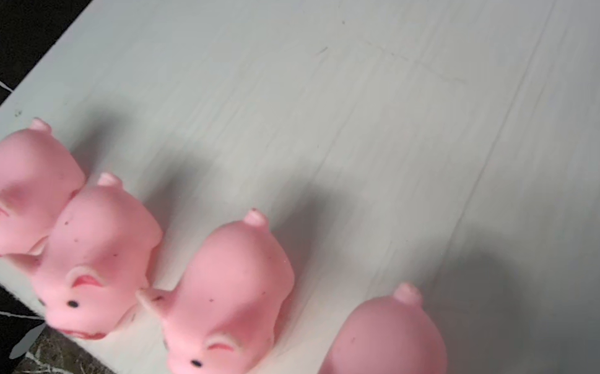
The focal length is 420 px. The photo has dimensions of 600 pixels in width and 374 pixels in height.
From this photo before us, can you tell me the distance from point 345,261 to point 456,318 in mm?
39

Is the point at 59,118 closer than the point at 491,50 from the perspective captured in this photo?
No

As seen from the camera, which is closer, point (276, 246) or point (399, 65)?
point (276, 246)

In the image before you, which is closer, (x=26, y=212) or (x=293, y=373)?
(x=293, y=373)

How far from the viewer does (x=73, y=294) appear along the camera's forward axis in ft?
0.451

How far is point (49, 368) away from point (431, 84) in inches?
25.17

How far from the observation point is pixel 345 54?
7.04 inches

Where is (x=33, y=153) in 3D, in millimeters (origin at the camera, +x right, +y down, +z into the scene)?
(-99, -11, 178)

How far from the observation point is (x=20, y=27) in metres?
0.580

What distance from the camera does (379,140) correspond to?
0.152 metres

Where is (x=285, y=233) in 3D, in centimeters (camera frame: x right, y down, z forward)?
(-0.4, 1.6, 14.8)

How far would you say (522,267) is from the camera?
0.369ft

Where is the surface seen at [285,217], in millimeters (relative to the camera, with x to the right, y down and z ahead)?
(-4, 11, 151)

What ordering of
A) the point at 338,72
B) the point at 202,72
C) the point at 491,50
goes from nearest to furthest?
the point at 491,50
the point at 338,72
the point at 202,72

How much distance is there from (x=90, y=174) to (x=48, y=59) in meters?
0.089

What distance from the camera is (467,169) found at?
13.4cm

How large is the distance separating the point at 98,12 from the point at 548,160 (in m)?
0.243

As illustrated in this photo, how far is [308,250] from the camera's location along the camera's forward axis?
0.141 m

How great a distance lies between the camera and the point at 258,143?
0.172m

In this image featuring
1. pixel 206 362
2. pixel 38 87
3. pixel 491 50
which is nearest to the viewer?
pixel 206 362

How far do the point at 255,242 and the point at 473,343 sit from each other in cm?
6.8

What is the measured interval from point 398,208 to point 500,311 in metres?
0.044

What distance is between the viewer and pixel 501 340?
0.106 m
